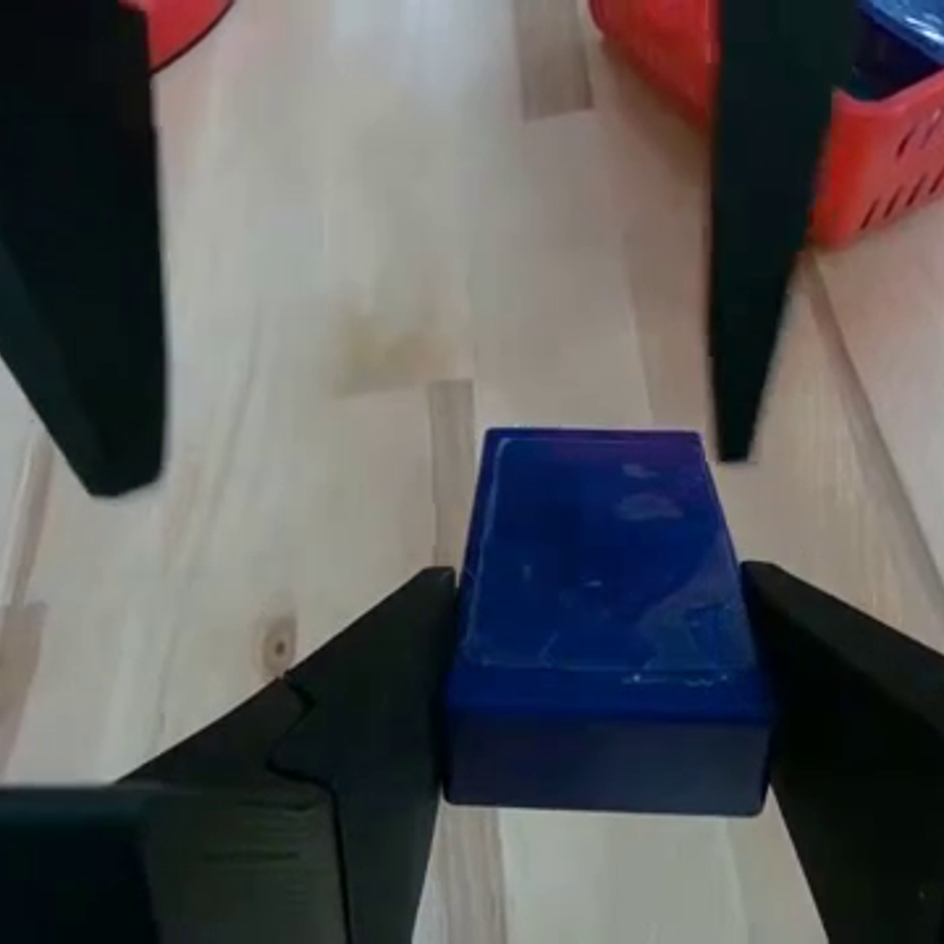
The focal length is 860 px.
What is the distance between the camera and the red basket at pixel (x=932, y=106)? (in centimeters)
Estimated at 18.2 cm.
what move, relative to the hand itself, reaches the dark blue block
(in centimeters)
It's 0.3 cm left, 0.8 cm up and 0.9 cm back.
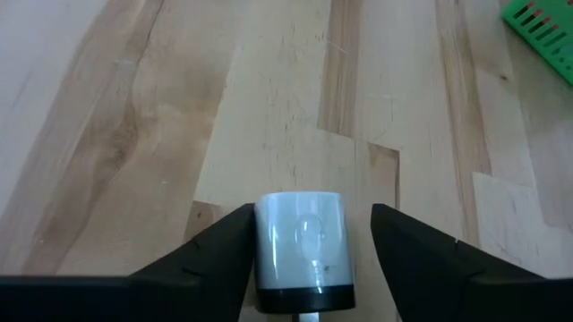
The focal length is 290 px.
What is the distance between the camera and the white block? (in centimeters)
Estimated at 8.7 cm.
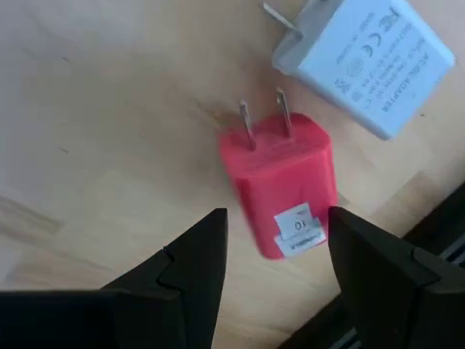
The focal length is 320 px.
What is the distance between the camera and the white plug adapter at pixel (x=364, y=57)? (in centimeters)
Estimated at 9.6 cm.
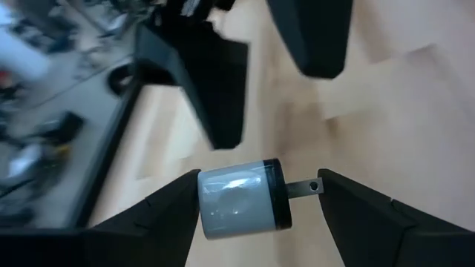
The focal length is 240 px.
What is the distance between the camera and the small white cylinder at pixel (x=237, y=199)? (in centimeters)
Estimated at 9.1 cm.
